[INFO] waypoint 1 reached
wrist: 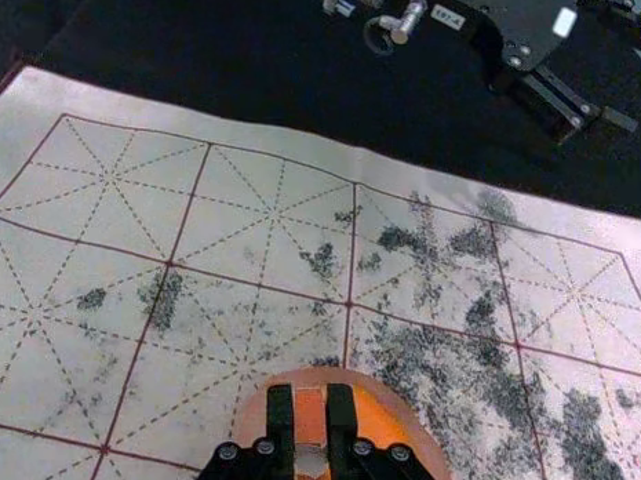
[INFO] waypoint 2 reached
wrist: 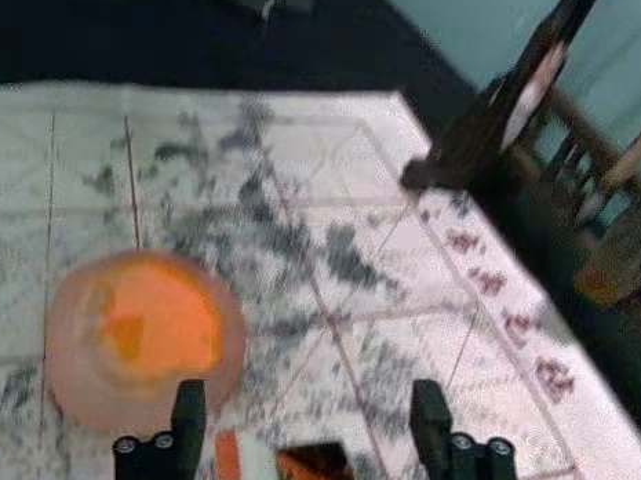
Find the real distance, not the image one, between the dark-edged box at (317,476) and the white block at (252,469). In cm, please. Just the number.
4.5
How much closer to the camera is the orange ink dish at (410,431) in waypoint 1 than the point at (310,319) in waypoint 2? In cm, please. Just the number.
6.6
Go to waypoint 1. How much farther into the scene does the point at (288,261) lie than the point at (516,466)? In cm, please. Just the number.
4.4
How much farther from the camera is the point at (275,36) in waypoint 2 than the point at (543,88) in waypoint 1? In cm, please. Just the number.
27.0
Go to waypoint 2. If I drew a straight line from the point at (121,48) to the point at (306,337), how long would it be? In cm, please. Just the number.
32.0
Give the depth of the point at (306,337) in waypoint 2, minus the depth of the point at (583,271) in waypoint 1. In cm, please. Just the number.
-7.3
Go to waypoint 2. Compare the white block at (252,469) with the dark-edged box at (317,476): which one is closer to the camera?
white block
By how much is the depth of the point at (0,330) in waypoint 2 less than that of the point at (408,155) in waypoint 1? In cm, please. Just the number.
14.9
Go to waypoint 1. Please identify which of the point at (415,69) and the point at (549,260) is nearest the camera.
point at (549,260)
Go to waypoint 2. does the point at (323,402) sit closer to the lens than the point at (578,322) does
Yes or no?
Yes
